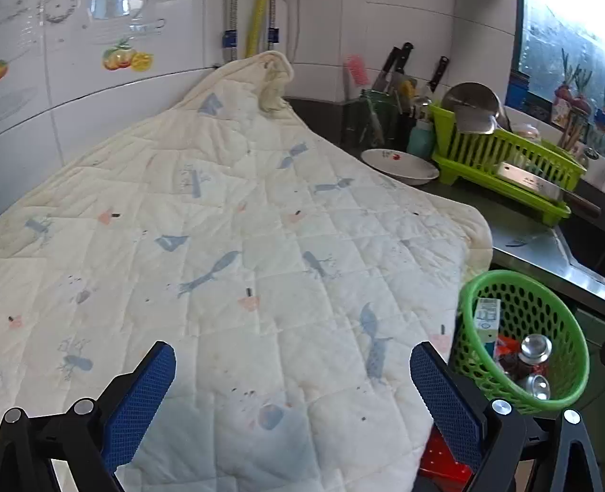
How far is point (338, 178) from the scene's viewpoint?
540 millimetres

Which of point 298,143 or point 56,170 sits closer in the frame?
point 56,170

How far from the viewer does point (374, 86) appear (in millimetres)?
859

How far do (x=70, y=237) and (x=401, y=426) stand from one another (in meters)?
0.455

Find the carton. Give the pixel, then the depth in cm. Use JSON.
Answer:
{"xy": [487, 318], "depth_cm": 36.4}

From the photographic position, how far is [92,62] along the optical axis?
288 mm

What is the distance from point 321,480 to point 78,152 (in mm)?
504

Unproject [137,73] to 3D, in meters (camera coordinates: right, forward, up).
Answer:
(-0.271, 0.372, 0.294)

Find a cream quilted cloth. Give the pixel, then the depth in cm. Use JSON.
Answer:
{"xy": [219, 264], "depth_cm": 35.2}

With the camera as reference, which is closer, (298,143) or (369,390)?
(369,390)

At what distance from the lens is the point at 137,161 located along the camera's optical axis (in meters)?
0.403

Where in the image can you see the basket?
(566,325)

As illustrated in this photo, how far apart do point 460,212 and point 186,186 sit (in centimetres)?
47.2

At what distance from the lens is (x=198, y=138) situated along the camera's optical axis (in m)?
0.449

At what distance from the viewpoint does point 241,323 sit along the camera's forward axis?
0.283m

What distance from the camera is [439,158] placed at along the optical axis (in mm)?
605

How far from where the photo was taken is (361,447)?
188 millimetres

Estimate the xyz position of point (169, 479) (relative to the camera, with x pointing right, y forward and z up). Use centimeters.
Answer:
(-9.9, 15.0, -17.3)

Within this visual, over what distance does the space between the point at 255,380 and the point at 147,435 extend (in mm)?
108
